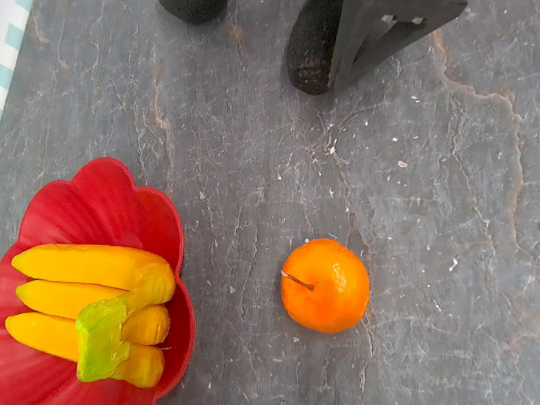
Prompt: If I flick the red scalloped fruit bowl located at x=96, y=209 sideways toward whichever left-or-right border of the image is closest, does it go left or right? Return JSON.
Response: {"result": "left"}

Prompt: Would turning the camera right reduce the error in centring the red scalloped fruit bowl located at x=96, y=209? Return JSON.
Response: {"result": "no"}

